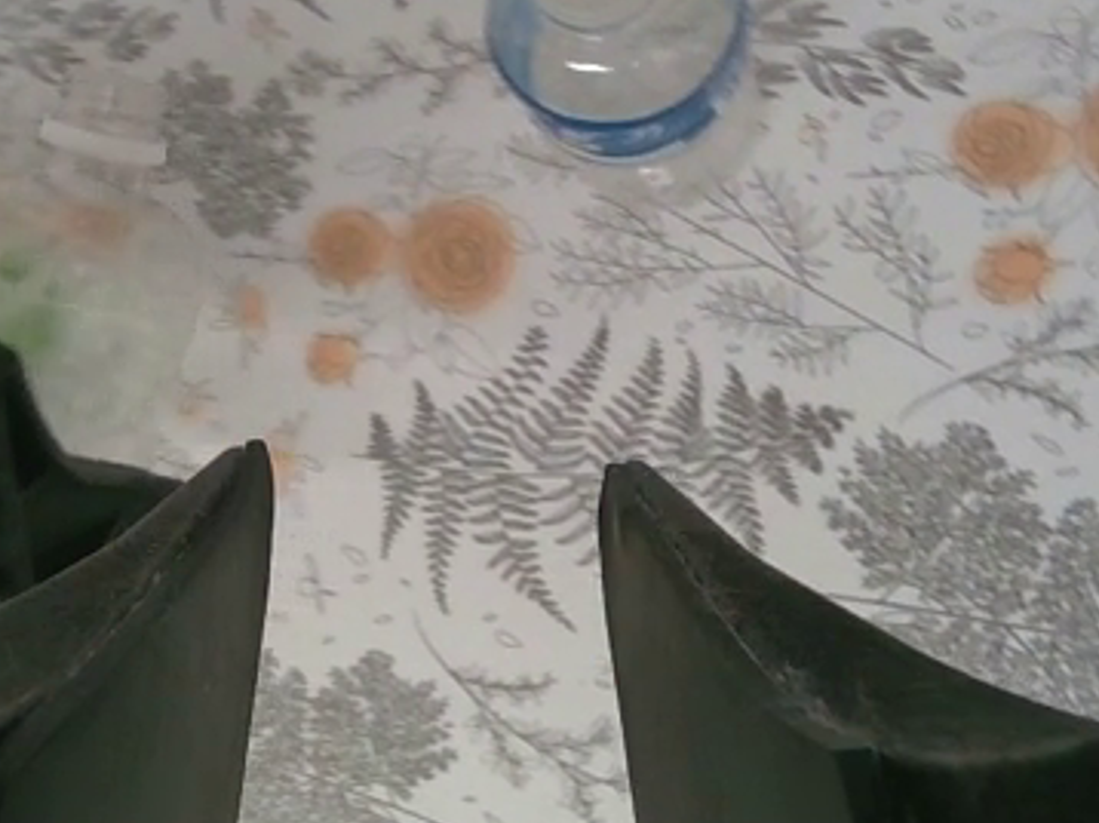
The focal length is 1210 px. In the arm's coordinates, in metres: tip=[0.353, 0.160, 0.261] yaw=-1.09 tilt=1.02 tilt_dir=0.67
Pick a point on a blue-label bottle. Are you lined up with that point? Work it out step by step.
Blue-label bottle: at (612, 38)
Going straight down, the gripper lands at: (683, 478)
Gap right in the image ≈ 0.003 m
Gap up in the image ≈ 0.095 m
Image right, in the arm's axes = (cos(yaw), sin(yaw)) = (cos(-1.09), sin(-1.09)) = (0.462, -0.887)
Image up, in the arm's axes = (-sin(yaw), cos(yaw)) = (0.887, 0.462)
Move = gap right × image right + gap up × image up = 0.003 × (0.462, -0.887) + 0.095 × (0.887, 0.462) = (0.086, 0.041) m
Goal = tip + move = (0.353, 0.160) + (0.086, 0.041) = (0.439, 0.201) m
Length of the move = √(0.086² + 0.041²) = 0.095 m
Lined up (within 0.02 m)? 0.095 ≥ 0.02, so no
